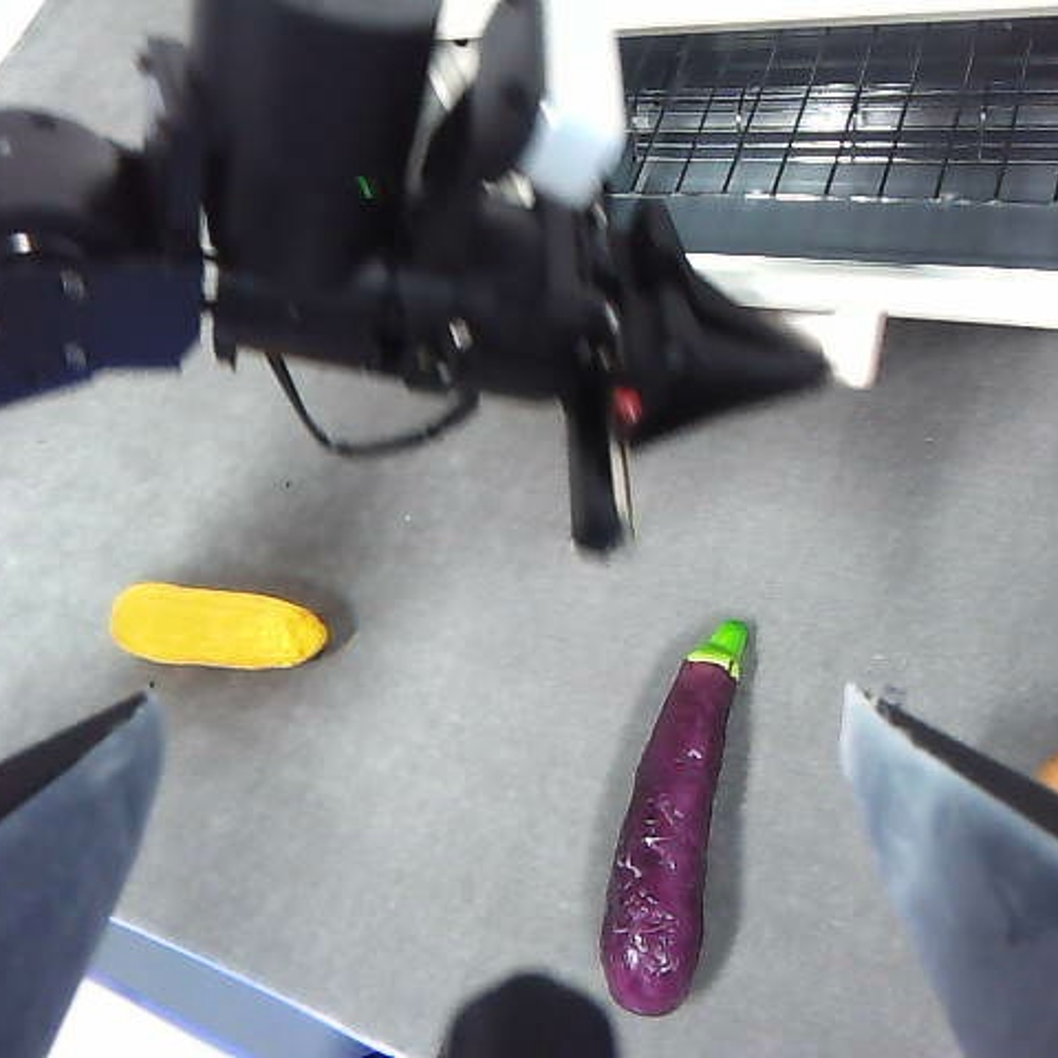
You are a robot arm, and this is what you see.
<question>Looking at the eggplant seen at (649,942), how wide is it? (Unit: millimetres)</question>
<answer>I'd put it at 33 millimetres.</answer>
